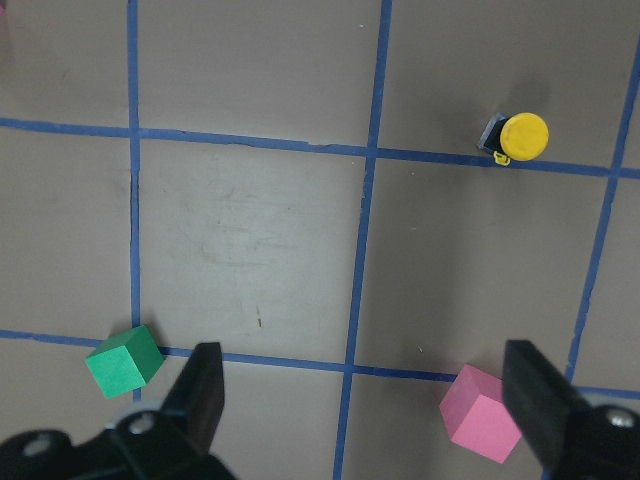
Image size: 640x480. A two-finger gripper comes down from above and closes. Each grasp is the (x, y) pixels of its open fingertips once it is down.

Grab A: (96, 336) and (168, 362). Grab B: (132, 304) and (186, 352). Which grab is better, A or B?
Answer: A

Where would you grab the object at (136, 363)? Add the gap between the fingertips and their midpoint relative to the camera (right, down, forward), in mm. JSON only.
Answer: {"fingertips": [[110, 325], [147, 387]], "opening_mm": 79, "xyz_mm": [-212, 126, 498]}

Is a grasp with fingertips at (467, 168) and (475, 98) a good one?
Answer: No

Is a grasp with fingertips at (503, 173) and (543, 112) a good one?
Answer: Yes

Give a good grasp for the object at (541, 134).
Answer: [[510, 171], [520, 101]]

